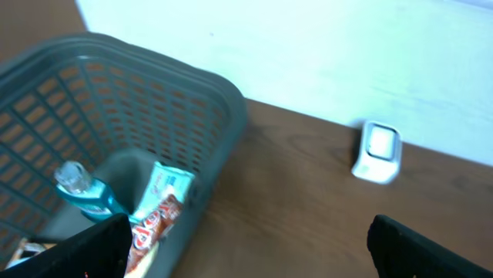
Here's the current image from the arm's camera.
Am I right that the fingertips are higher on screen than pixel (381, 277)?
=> Yes.
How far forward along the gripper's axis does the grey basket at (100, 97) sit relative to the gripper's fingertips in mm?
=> 342 millimeters.
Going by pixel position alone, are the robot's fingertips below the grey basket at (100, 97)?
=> Yes.
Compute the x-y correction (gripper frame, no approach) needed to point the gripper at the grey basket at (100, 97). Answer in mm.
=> Left: 253 millimeters; down: 51 millimeters.
